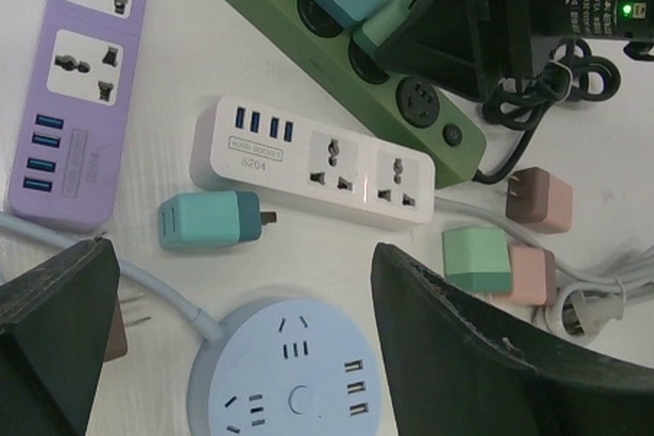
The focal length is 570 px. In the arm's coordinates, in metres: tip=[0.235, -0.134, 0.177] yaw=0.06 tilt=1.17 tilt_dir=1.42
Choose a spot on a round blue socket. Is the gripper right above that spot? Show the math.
Round blue socket: at (284, 406)
Where the gripper would land: (108, 282)
Error right in the picture ≈ 0.091 m
Error up in the picture ≈ -0.063 m
Picture right, in the arm's axes = (cos(yaw), sin(yaw)) = (cos(0.06), sin(0.06)) = (0.998, 0.060)
Picture up, in the arm's axes = (-sin(yaw), cos(yaw)) = (-0.060, 0.998)
Move = error right × picture right + error up × picture up = 0.091 × (0.998, 0.060) + (-0.063) × (-0.060, 0.998) = (0.095, -0.057) m
Goal = tip + move = (0.235, -0.134) + (0.095, -0.057) = (0.330, -0.191) m
Length of the move = √(0.095² + (-0.057)²) = 0.111 m
Lined up (within 0.02 m)? 0.111 ≥ 0.02, so no
